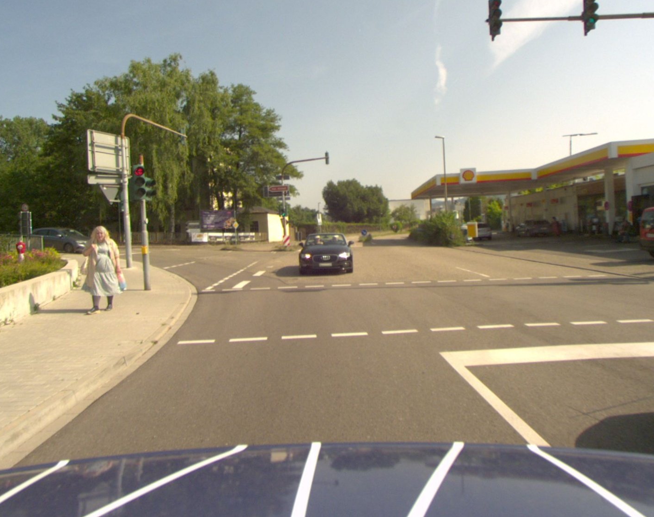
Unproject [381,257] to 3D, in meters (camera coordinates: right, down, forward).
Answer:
(2.51, -0.08, 20.10)

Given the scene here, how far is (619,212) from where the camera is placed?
91.7 feet

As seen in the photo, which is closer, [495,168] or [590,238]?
[590,238]

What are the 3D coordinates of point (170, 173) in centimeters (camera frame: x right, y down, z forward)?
(-1155, -626, 3029)

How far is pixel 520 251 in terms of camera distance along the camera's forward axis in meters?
20.2

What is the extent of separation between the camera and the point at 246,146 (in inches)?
1456

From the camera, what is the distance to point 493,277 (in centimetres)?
1220

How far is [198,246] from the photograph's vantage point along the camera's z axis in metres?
34.6

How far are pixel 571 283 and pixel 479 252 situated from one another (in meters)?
11.2

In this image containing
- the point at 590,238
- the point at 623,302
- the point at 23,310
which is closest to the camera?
the point at 23,310

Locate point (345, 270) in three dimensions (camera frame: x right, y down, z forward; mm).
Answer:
(633, 401, 15177)

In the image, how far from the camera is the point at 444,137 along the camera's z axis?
31913 mm

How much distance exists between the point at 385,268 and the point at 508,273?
4209 mm

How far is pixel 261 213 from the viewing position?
46.3 meters

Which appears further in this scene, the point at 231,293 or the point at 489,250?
the point at 489,250

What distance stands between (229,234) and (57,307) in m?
29.8

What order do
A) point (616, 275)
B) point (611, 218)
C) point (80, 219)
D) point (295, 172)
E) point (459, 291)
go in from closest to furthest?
point (459, 291) → point (616, 275) → point (611, 218) → point (295, 172) → point (80, 219)

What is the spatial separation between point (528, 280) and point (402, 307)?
190 inches

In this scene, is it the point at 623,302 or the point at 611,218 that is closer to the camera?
the point at 623,302

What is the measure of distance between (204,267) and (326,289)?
923 cm

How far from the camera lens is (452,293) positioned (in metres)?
9.59

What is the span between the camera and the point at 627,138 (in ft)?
72.5

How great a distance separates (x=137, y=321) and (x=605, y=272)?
496 inches
